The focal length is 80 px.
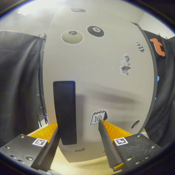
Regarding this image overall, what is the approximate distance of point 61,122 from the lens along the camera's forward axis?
0.103m

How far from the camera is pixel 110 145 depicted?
2.54 inches

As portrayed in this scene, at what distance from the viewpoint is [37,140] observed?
0.185ft

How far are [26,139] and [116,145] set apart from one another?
0.102m

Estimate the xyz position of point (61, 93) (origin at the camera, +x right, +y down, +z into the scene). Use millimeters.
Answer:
(-34, 9, 101)

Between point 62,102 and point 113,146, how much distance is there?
0.092 m

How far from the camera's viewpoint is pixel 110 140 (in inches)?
2.95

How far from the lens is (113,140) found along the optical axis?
7.3 cm

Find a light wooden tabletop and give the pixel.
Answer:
[82,167]

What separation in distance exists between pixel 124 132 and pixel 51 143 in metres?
0.100

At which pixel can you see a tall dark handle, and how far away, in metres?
(65, 112), 0.104 metres

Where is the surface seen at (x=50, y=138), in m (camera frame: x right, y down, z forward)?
(-0.046, 0.075, 0.074)

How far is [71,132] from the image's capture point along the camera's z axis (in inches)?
4.30

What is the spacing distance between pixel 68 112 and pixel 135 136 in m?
0.103

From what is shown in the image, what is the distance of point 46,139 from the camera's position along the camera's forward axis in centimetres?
6.9

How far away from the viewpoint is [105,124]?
4.74 inches

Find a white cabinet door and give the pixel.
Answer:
[105,80]

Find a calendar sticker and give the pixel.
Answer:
(98, 117)
